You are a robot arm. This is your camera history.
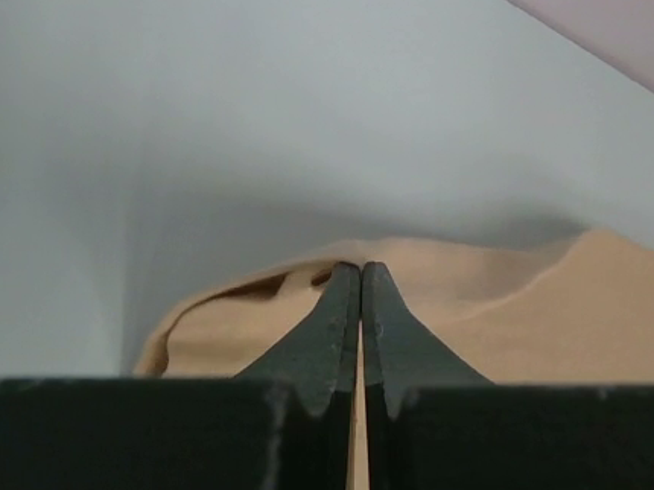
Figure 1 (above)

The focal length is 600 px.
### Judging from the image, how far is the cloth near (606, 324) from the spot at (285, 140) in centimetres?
around 20.0 cm

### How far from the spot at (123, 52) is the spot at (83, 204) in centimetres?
around 5.3 cm

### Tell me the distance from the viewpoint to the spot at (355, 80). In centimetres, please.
around 24.5 cm

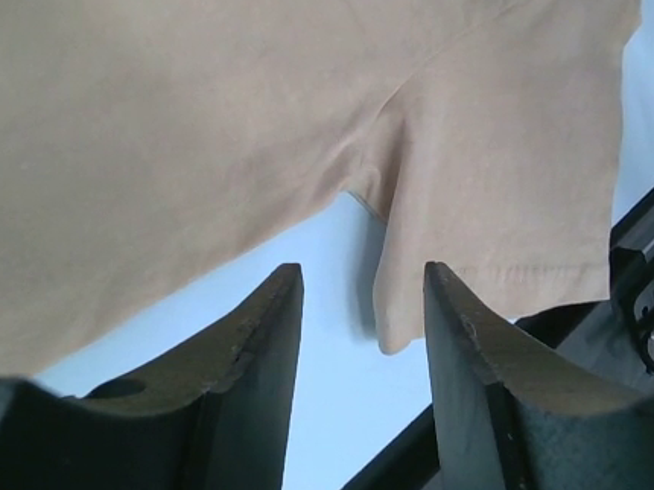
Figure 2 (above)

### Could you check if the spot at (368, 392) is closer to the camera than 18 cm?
no

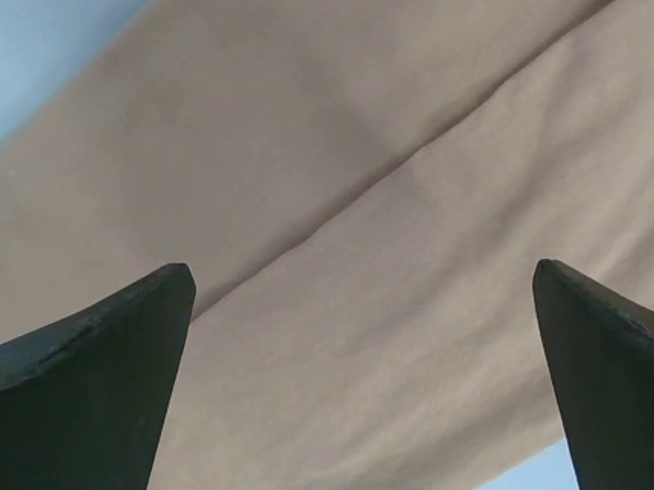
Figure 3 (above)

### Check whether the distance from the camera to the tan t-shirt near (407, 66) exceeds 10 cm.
yes

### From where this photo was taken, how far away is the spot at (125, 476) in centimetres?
around 11.6 cm

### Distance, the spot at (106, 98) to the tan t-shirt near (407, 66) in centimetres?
around 10.5 cm

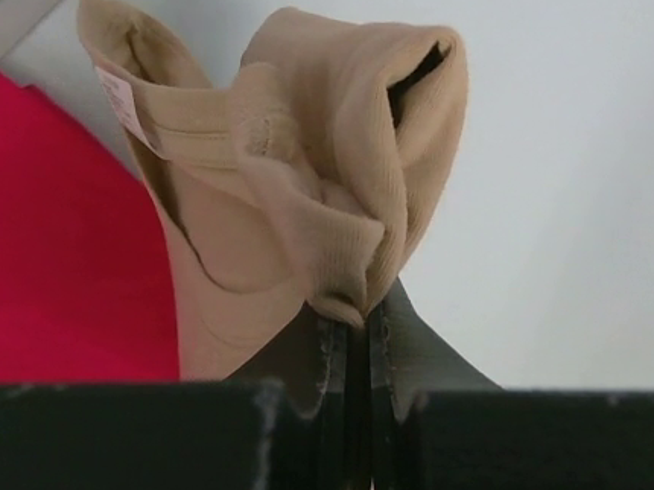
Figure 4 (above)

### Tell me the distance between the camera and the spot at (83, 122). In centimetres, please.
around 32.8 cm

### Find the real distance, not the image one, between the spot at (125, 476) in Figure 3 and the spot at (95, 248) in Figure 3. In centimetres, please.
around 13.1 cm

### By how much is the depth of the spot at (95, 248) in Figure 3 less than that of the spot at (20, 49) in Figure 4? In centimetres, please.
8.5 cm

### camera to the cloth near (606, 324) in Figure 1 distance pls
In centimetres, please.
around 30.7 cm

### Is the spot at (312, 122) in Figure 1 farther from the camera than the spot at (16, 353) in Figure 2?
yes

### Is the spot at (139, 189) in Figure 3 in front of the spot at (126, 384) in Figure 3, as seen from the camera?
no

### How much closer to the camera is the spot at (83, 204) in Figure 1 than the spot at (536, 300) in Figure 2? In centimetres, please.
13.5 cm

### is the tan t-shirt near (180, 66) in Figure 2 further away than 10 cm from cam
yes

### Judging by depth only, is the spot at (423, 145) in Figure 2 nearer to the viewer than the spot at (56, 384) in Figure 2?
no

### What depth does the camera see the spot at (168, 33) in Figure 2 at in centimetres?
around 20.1 cm

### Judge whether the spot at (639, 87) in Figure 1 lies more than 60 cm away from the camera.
no

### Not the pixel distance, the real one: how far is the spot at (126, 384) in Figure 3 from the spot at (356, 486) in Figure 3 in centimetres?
around 16.4 cm

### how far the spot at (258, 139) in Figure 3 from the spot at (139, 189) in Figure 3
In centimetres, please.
around 4.9 cm

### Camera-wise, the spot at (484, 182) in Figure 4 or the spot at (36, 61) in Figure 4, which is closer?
the spot at (36, 61) in Figure 4

